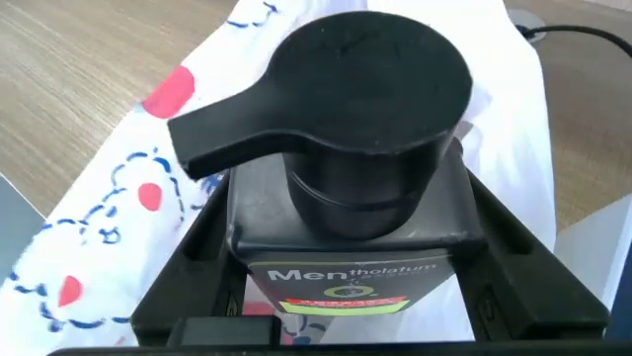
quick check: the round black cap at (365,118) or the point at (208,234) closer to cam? round black cap at (365,118)
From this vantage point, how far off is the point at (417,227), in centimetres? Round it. 7
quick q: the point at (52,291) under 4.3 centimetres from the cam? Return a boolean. False
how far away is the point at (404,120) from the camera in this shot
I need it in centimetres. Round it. 5
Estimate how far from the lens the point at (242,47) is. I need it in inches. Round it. 6
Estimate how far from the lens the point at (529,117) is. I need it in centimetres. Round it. 19
